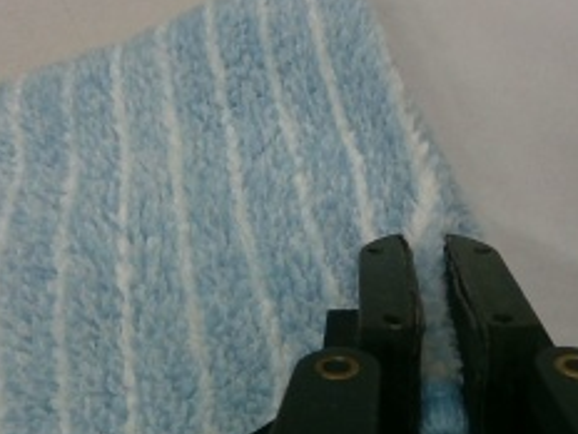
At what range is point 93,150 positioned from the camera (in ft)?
0.512

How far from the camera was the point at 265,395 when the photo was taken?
0.309 ft

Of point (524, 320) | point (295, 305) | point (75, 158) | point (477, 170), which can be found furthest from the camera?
point (75, 158)

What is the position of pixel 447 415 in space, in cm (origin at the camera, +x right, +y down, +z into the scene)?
(2.3, 2.8, 7.4)

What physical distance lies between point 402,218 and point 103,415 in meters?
0.066

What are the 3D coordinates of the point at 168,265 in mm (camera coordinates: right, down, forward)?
(-25, 10, 120)

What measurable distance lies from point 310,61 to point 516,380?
9.9cm

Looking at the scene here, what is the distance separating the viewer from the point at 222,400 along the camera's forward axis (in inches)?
3.79

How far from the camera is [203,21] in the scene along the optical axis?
168 mm

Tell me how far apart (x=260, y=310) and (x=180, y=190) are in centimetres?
4.3

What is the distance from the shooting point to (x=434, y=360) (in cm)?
8.0

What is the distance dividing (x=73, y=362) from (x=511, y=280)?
0.084 metres

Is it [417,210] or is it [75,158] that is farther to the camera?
[75,158]

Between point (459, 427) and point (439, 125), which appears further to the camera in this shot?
point (439, 125)

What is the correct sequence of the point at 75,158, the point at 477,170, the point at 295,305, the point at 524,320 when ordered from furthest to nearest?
1. the point at 75,158
2. the point at 477,170
3. the point at 295,305
4. the point at 524,320

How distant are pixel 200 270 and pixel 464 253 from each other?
55 millimetres

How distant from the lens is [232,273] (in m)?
0.111

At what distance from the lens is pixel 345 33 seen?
140 mm

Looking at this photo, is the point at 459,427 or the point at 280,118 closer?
the point at 459,427

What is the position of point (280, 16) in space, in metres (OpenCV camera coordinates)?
(-0.002, -0.055, 0.154)

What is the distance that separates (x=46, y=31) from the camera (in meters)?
0.208

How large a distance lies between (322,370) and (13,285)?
9.0 centimetres

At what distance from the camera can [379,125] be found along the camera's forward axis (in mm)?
120
